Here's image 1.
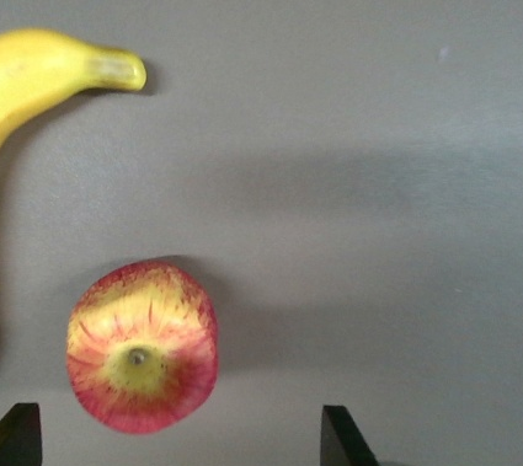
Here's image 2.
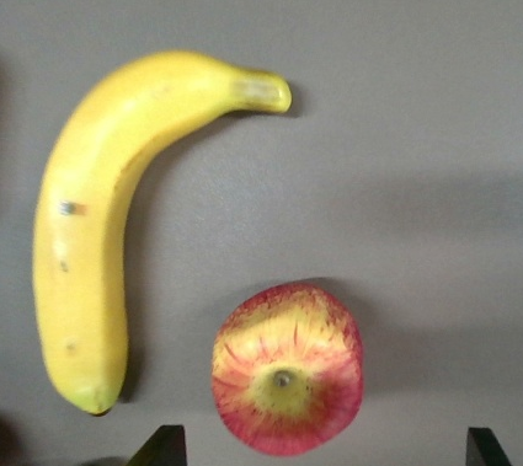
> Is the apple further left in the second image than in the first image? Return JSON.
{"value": "no"}
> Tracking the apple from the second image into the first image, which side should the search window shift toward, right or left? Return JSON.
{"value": "left"}
